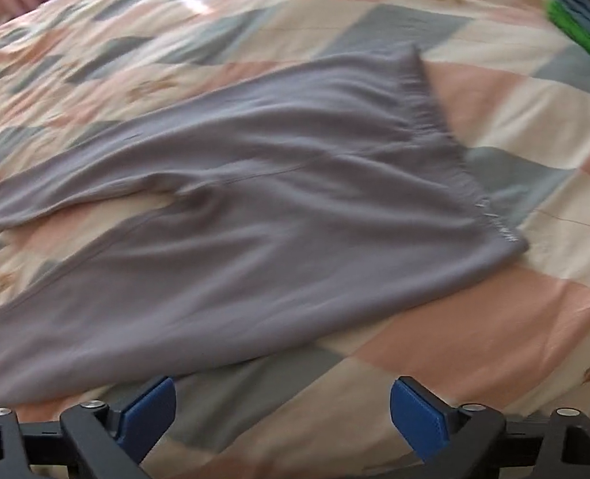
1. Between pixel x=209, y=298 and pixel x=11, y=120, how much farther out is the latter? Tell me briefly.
Estimated 37.1 cm.
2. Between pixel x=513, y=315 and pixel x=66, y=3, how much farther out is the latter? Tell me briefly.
Estimated 72.4 cm.
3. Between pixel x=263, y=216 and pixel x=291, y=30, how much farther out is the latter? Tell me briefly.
Estimated 18.0 cm.
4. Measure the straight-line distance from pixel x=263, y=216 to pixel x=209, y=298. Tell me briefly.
The distance is about 9.0 cm.
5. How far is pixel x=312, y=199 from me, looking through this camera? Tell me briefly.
About 39.3 cm.
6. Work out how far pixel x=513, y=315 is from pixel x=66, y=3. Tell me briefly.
Somewhere around 136.8 cm.
